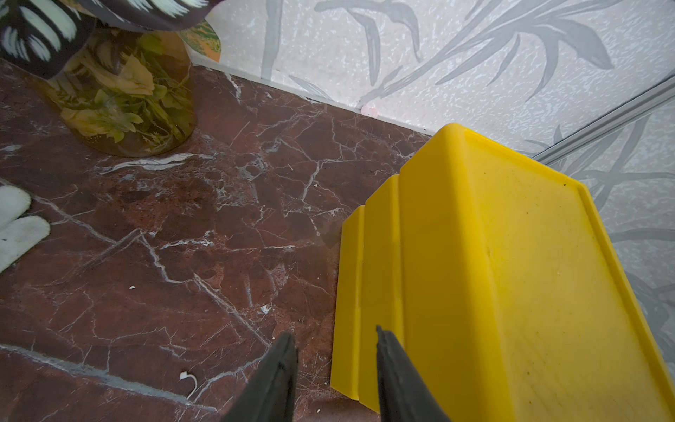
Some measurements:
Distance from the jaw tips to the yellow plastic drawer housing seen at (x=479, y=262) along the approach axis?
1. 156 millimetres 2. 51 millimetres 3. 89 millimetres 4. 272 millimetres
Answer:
2
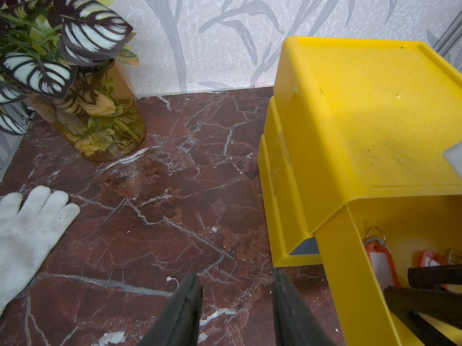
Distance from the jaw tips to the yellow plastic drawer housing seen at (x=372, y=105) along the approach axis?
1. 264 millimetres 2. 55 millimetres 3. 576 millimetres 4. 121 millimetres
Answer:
4
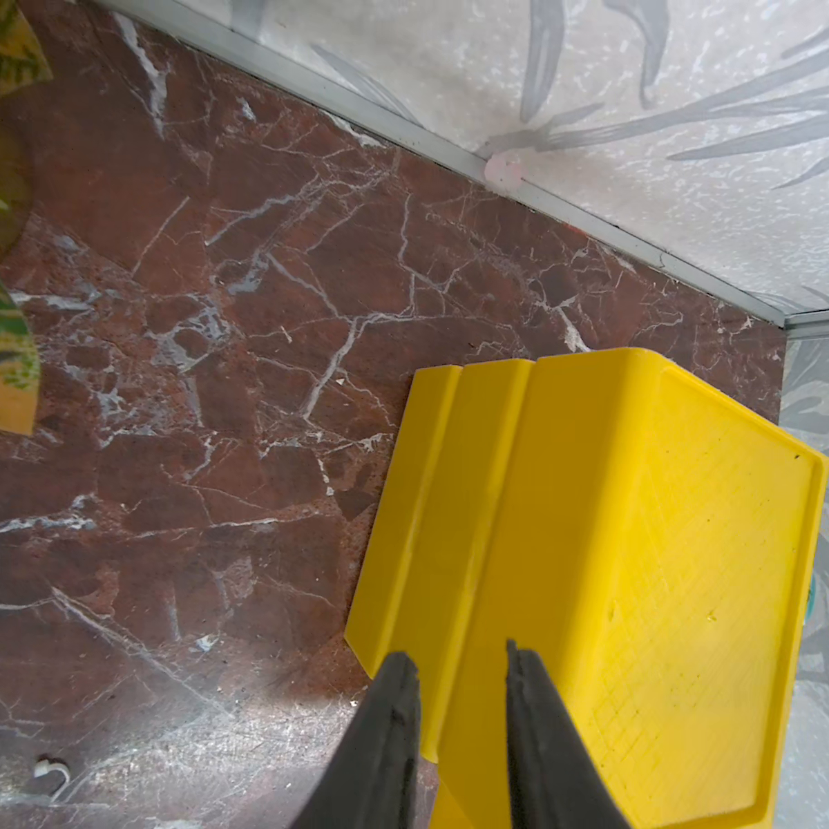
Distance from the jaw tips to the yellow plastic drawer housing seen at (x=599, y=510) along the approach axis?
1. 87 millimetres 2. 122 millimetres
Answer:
1
